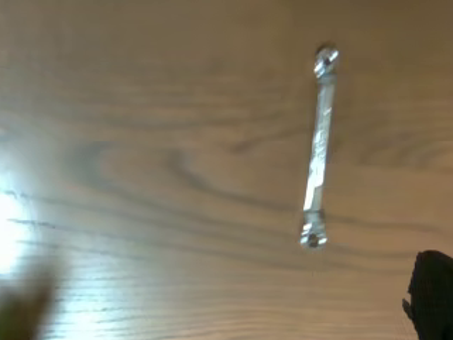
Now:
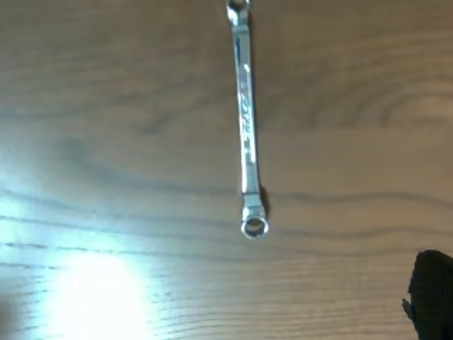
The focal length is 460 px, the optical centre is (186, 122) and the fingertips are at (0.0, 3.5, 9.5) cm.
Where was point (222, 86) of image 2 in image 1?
[302, 122]
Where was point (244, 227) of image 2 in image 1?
[306, 240]
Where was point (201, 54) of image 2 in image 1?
[288, 95]
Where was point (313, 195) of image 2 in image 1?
[359, 219]
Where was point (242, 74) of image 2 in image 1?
[322, 114]
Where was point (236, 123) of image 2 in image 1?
[309, 153]
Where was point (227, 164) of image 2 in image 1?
[294, 185]
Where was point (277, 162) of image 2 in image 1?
[335, 189]
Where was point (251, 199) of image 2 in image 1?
[313, 217]
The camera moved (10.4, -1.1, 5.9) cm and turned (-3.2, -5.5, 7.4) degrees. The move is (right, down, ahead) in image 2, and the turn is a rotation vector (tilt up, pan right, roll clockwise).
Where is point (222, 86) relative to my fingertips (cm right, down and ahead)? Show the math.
In image 1: (302, 122)
Lens distortion: small
Without the rotation = (302, 122) rotated by (3.2, 5.5, -7.4) degrees = (348, 78)
Disparity in x = 348 - 222 = 126 px
Pixels from centre = 348 - 186 = 162 px
Depth = (focal length × move right - pixels from centre × move ahead) / disparity = (460 × 10.4 - 162 × 5.9) / 126 = (4784 - 955.8) / 126 = 3828.2 / 126 = 30.4 cm
Right of the camera = (x - centre x) × depth / focal length = (222 - 186) × 30.4 / 460 = 2.4 cm
Down from the camera = (y - centre y) × depth / focal length = (86 - 122) × 30.4 / 460 = -2.4 cm
Offset = (right, down, depth) - fingertips = (2.4, -2.4, 30.4) - (0.0, 3.5, 9.5) = (2.4, -5.9, 20.9) cm
Would the fingertips close on that exact spot? no
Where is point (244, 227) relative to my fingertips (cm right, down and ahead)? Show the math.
In image 1: (306, 240)
Lens distortion: small
Without the rotation = (306, 240) rotated by (3.2, 5.5, -7.4) degrees = (366, 197)
Disparity in x = 366 - 244 = 122 px
Pixels from centre = 366 - 186 = 180 px
Depth = (focal length × move right - pixels from centre × move ahead) / disparity = (460 × 10.4 - 180 × 5.9) / 122 = (4784 - 1062) / 122 = 3722 / 122 = 30.5 cm
Right of the camera = (x - centre x) × depth / focal length = (244 - 186) × 30.5 / 460 = 3.8 cm
Down from the camera = (y - centre y) × depth / focal length = (227 - 122) × 30.5 / 460 = 7.0 cm
Offset = (right, down, depth) - fingertips = (3.8, 7.0, 30.5) - (0.0, 3.5, 9.5) = (3.8, 3.5, 21.0) cm
Would the fingertips close on that exact spot? no
